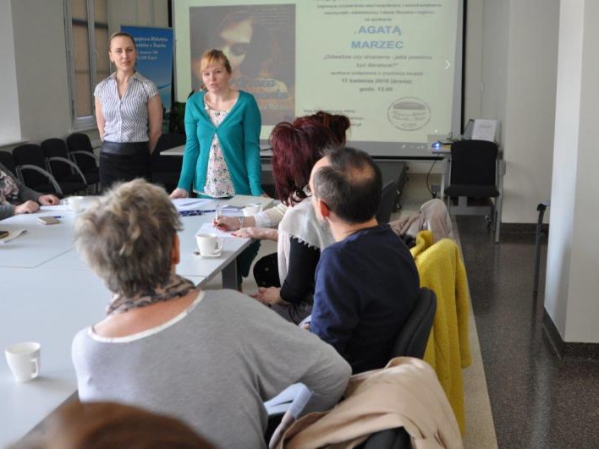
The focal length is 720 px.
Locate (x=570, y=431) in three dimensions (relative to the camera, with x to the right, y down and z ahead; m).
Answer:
(1.14, 0.87, 3.02)

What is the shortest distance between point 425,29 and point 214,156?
528 cm

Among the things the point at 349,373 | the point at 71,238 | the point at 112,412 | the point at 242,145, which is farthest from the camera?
the point at 242,145

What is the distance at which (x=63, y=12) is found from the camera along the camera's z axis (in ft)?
25.0

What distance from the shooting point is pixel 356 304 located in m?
1.89

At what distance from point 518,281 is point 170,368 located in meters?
4.30

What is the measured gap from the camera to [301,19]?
8969mm

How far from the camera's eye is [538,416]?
10.3ft

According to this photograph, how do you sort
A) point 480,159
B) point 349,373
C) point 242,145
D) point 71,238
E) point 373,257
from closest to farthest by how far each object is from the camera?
point 349,373 → point 373,257 → point 71,238 → point 242,145 → point 480,159

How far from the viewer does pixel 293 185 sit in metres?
2.83

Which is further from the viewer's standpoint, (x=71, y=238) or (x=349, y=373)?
(x=71, y=238)

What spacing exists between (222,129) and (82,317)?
2208 mm

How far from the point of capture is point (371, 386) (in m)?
1.49

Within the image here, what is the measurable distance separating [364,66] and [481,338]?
5.47m

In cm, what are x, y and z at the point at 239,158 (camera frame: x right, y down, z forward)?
(-36, -40, 431)

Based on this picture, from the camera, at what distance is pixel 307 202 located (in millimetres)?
2594

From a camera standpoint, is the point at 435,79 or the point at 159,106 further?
the point at 435,79

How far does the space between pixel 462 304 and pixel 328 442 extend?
1317mm

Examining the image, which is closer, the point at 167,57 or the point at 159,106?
the point at 159,106

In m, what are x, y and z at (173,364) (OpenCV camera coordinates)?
(-0.23, 0.26, 1.32)

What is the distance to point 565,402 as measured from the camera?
328 centimetres

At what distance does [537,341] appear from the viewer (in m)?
4.06

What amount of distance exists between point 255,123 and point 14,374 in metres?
2.75
